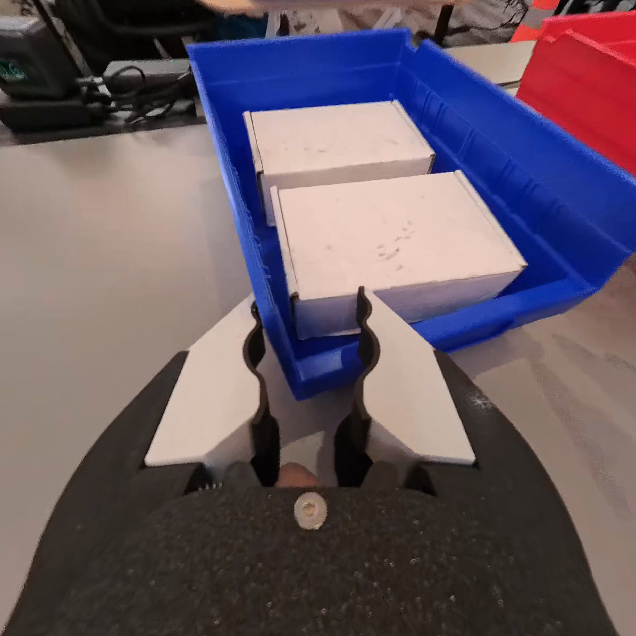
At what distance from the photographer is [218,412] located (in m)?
0.07

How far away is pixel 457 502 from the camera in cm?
5.4

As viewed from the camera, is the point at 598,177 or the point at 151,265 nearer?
the point at 598,177

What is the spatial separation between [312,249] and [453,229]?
10.2 cm

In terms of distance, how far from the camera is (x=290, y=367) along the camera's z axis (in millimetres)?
134

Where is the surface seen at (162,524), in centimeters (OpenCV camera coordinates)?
(-2.7, 3.6, 4.7)

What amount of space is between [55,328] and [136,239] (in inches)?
3.96

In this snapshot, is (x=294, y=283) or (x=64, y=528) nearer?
(x=64, y=528)

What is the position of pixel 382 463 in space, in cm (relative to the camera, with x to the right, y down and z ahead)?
(1.4, 3.2, 6.0)

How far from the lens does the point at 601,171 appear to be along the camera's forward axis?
0.528 feet

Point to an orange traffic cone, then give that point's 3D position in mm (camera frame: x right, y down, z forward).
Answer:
[533, 15], at (977, -1379, 1273)

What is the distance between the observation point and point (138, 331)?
208 mm

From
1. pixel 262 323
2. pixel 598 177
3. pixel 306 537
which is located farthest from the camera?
pixel 598 177

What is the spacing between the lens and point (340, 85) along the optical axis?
28.5 centimetres

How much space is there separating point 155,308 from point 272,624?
225 millimetres

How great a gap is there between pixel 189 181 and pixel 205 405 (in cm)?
30.9

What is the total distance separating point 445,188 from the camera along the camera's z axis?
21.7 centimetres

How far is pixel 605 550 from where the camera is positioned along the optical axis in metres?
0.15
